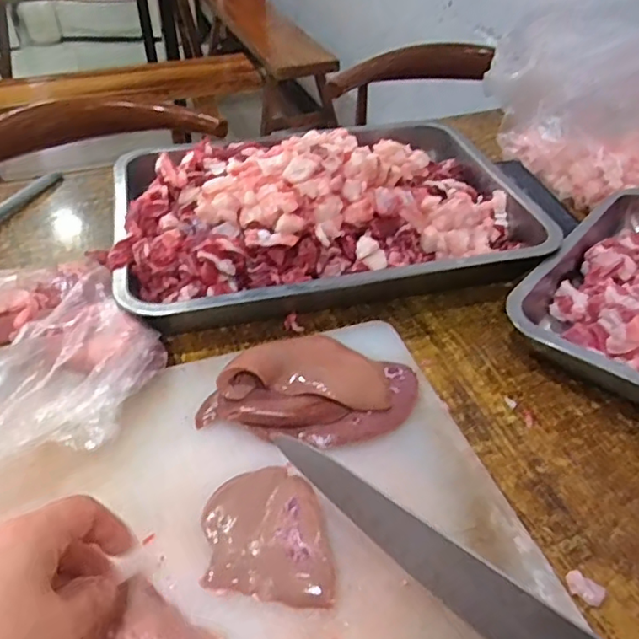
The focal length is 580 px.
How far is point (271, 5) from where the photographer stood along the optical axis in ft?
8.395

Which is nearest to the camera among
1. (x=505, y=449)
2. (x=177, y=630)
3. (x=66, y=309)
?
(x=177, y=630)

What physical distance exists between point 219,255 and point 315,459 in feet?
0.711

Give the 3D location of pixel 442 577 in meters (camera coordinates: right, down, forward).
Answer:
(0.060, 0.126, 0.286)

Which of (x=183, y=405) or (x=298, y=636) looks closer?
(x=298, y=636)

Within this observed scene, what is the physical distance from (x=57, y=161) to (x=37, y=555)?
7.782ft

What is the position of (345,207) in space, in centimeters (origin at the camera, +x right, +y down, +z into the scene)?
(2.2, -9.7, 51.0)

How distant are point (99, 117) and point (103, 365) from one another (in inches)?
21.48

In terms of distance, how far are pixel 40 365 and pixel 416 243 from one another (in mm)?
327

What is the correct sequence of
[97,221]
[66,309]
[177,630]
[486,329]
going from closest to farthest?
[177,630]
[66,309]
[486,329]
[97,221]

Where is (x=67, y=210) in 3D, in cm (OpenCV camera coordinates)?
(-27.6, -11.9, 63.9)

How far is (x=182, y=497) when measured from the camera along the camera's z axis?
1.187 feet

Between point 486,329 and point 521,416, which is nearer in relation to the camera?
point 521,416

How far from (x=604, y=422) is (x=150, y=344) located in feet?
1.095

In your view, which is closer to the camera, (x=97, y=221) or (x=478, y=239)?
(x=478, y=239)

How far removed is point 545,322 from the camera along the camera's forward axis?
499 mm

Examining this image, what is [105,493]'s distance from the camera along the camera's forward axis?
36.1 cm

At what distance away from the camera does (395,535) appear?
0.298 m

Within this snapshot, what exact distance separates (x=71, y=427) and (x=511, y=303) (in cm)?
32.8

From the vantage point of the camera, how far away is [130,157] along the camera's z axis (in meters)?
0.614

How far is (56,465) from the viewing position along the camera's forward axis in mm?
378

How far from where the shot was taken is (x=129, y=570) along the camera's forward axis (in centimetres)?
32.2

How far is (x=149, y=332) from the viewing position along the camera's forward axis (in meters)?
0.437
